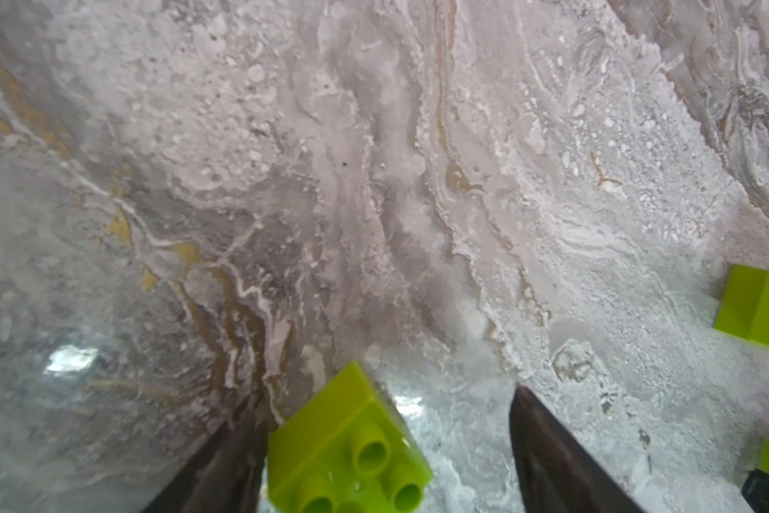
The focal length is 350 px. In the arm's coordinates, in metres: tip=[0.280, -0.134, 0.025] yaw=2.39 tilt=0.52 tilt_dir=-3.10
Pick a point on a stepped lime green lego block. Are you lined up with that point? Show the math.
Stepped lime green lego block: pixel (351, 474)
Where the gripper would land: (391, 405)
Gap right in the image: about -0.013 m
Gap up in the image: about -0.011 m
Image right, in the arm's axes = (cos(yaw), sin(yaw)) = (cos(2.39), sin(2.39)) = (-0.731, 0.683)
Image up, in the arm's axes = (-sin(yaw), cos(yaw)) = (-0.683, -0.731)
Move = gap right * image right + gap up * image up = -0.013 * (-0.731, 0.683) + (-0.011) * (-0.683, -0.731) = (0.017, -0.001) m
Goal = tip + move = (0.280, -0.134) + (0.017, -0.001) = (0.297, -0.135) m
Distance to move = sqrt(0.017^2 + (-0.001)^2) = 0.017 m
Lined up (within 0.02 m)? 0.017 < 0.02, so yes
